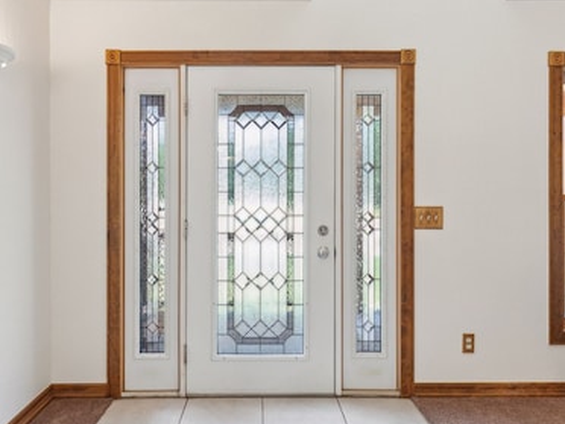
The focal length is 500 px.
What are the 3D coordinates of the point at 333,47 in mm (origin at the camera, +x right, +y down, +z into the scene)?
(287, -938, 2817)

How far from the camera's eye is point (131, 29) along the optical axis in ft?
9.09

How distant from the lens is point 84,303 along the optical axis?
2.83 m

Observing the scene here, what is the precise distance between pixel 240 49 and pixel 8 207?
1.47 meters

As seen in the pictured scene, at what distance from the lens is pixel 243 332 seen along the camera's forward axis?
290cm

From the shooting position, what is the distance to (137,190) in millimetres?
2839

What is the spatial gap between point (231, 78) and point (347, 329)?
158 centimetres

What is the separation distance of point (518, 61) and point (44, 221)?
9.25ft

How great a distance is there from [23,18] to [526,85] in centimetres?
275

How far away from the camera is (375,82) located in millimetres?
2858

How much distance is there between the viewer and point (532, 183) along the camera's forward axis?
2903mm

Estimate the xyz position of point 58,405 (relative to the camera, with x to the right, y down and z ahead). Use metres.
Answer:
(-1.23, 1.05, 2.75)

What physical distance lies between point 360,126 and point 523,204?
1.03 metres

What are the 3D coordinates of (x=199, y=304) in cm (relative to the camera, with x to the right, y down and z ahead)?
(-48, 52, 286)

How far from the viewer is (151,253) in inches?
113

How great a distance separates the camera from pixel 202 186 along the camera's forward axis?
2831 millimetres

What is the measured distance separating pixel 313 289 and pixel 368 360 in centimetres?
52

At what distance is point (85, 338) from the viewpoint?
9.33 ft
